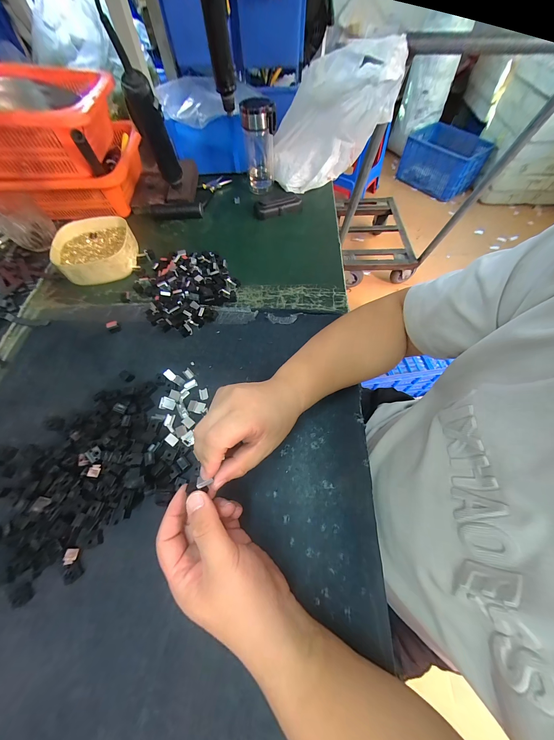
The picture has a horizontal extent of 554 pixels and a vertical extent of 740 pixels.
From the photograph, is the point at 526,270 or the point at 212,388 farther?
the point at 212,388

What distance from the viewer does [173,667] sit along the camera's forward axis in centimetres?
24.5

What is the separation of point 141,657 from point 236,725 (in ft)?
0.35

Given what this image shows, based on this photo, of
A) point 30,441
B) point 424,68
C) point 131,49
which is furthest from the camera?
point 424,68

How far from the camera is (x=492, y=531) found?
21.2cm

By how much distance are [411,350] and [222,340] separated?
0.29 meters

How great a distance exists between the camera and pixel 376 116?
52.8 centimetres

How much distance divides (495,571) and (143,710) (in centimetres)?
33.6

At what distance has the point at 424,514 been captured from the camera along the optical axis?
0.26m

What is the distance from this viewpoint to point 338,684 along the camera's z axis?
0.19 metres

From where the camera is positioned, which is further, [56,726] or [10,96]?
[10,96]

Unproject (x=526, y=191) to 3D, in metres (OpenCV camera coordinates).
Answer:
(1.821, -1.300, 1.839)

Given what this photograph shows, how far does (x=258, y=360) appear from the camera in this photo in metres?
0.40

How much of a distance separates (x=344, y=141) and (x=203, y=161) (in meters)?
0.35

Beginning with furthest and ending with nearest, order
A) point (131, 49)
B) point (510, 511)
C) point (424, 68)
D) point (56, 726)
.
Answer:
point (424, 68)
point (131, 49)
point (56, 726)
point (510, 511)

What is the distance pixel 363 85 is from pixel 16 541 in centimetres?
85.8

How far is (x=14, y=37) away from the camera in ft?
2.11

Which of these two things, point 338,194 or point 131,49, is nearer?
point 131,49

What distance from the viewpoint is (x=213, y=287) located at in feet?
1.50

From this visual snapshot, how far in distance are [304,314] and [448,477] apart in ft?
1.00

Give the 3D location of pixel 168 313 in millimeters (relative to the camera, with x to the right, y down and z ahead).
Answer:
(-187, -97, 435)

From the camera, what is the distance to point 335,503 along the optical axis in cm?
30.2

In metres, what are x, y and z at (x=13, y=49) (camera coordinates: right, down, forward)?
(-0.644, -0.783, 0.617)
